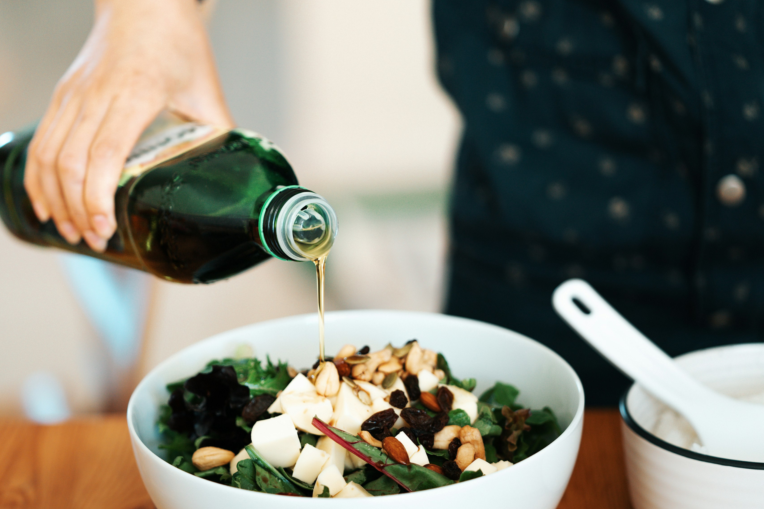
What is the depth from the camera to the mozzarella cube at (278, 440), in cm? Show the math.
Edges: (282, 413), (283, 467)
Real size across the line of sight ≈ 2.2 cm
Apparent size = √((283 - 282)² + (467 - 413)²) = 54 px
Focal length ≈ 1530 px
Depth = focal length × real size / apparent size = 1530 × 2.2 / 54 = 62.3 cm
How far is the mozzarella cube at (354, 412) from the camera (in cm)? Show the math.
Edges: (352, 388), (335, 427)
Real size across the line of sight ≈ 1.8 cm
Apparent size = √((352 - 335)² + (427 - 388)²) = 43 px
Depth = focal length × real size / apparent size = 1530 × 1.8 / 43 = 64.0 cm
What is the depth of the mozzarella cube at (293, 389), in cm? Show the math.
Edges: (270, 413), (306, 377)
Real size across the line of sight ≈ 2.2 cm
Apparent size = √((306 - 270)² + (413 - 377)²) = 51 px
Depth = focal length × real size / apparent size = 1530 × 2.2 / 51 = 66.0 cm
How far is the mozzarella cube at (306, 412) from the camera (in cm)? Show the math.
Edges: (282, 409), (332, 409)
Real size across the line of sight ≈ 2.1 cm
Apparent size = 332 - 282 = 50 px
Depth = focal length × real size / apparent size = 1530 × 2.1 / 50 = 64.3 cm
